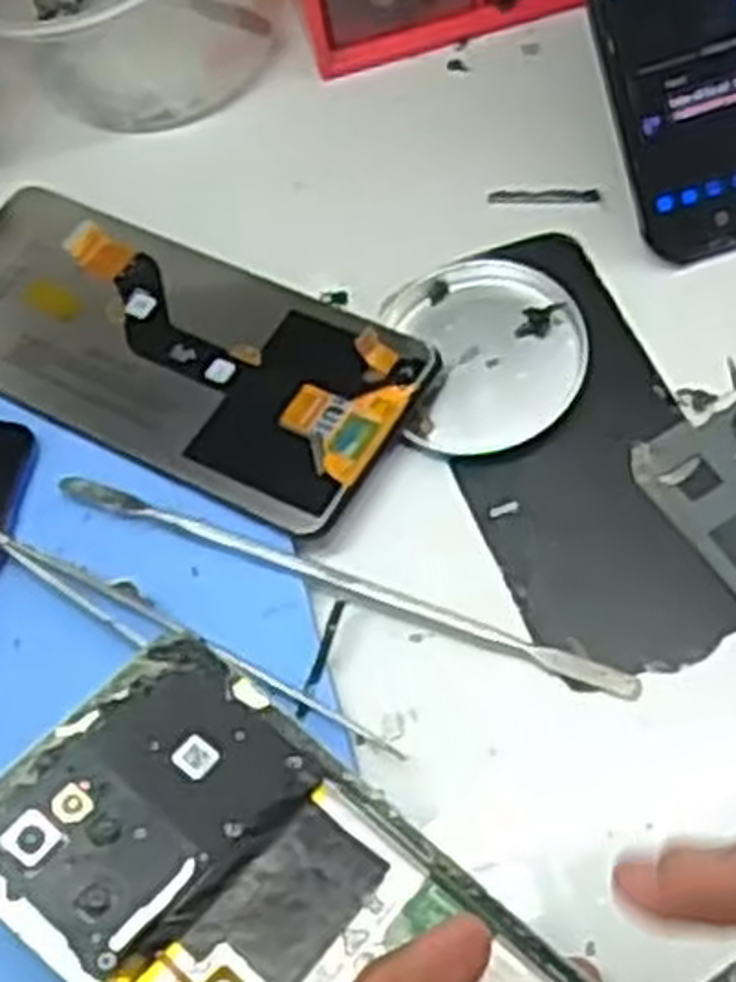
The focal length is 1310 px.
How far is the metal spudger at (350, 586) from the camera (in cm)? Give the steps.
Endpoints: (62, 484), (642, 692)
Actual size ≈ 16.8 cm
Size in pixels = √((642 − 62)² + (692 − 484)²) = 616 px
Distance from the camera = focal length × actual size / size in pixels = 1310 × 16.8 / 616 = 35.7 cm
